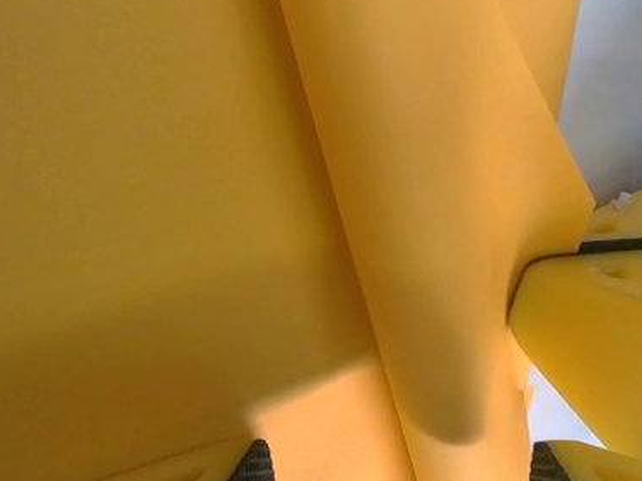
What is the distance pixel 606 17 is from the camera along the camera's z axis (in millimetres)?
116

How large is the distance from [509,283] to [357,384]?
3.1 cm

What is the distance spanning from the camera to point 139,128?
0.072 meters

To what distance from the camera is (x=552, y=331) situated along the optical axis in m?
0.106

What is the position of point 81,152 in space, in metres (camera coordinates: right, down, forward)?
(-0.024, -0.009, 0.070)

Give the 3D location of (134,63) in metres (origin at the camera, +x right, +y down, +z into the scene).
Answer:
(-0.019, -0.018, 0.070)

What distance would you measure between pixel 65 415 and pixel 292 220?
0.034 m

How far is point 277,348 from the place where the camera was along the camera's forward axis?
9.2 centimetres

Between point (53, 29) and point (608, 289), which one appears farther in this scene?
point (608, 289)

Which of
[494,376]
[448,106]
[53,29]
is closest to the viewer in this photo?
[53,29]

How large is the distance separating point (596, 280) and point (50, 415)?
0.076 m

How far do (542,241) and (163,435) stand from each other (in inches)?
2.56

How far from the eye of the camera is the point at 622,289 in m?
0.097

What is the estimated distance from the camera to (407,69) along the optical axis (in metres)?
0.079

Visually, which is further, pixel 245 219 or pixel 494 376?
pixel 494 376

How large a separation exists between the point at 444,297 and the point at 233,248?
31mm

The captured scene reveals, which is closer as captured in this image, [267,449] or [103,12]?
[103,12]

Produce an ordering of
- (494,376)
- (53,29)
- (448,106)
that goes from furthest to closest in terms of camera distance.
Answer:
(494,376)
(448,106)
(53,29)

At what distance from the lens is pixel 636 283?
0.098 m

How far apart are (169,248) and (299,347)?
2.5 centimetres

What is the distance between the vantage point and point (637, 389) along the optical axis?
0.316ft

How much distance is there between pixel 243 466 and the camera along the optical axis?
0.084 meters

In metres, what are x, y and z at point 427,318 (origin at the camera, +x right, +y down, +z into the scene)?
(0.015, 0.011, 0.095)
